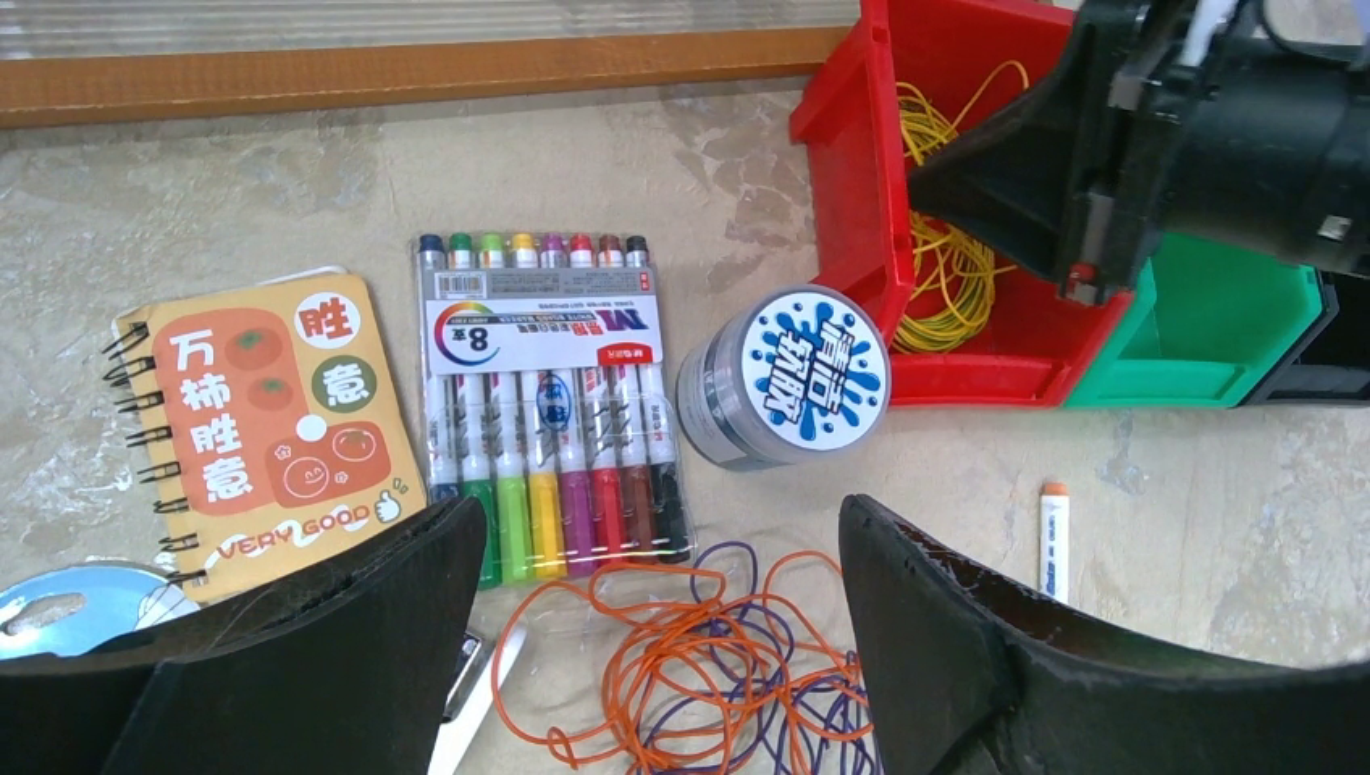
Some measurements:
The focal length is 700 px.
Question: If you kept only the pixel columns with index above width / 2, would the orange notebook still be visible?
Answer: No.

Question: Which way, left or right, is the wrong direction to pan the camera to centre the orange notebook?
Answer: Right.

